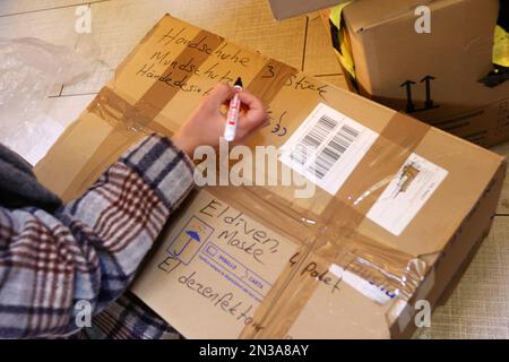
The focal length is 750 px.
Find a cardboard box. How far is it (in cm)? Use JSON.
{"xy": [276, 232], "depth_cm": 93.3}
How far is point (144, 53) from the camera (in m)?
1.11
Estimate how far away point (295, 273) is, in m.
0.91
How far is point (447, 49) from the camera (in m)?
1.03
